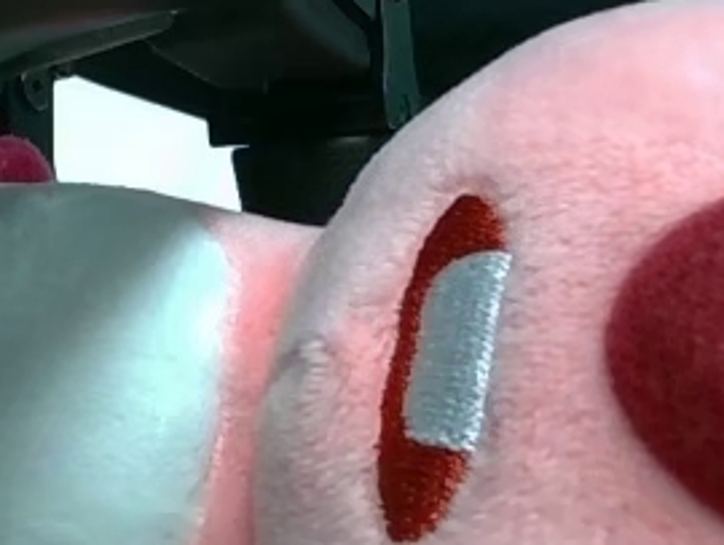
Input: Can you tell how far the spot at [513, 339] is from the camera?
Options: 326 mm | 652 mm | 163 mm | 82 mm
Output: 82 mm
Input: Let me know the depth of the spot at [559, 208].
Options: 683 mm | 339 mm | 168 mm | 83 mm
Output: 83 mm
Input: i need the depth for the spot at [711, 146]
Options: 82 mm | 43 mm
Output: 82 mm
